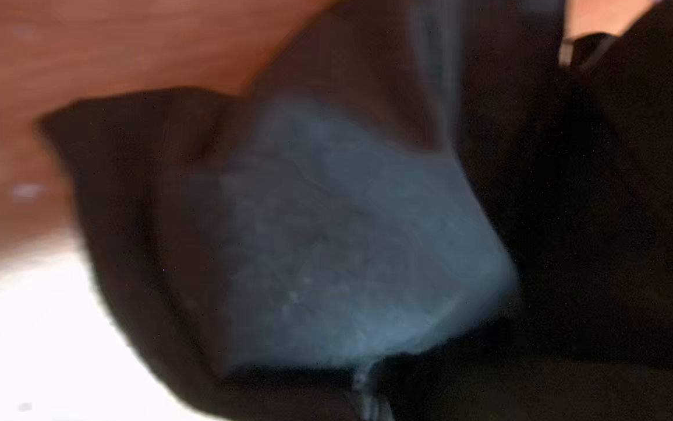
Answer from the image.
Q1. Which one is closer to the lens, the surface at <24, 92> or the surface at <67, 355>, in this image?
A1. The surface at <24, 92>.

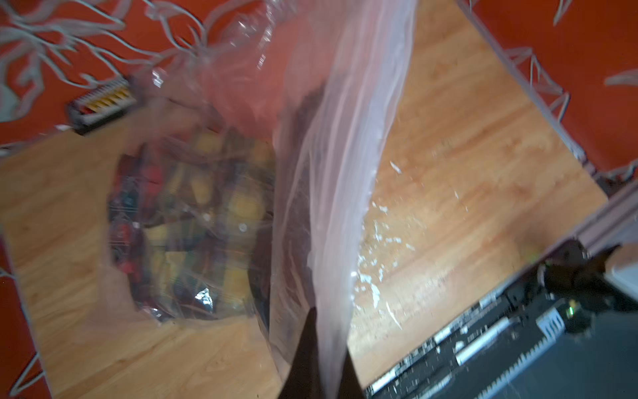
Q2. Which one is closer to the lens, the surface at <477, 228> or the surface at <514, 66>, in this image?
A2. The surface at <477, 228>.

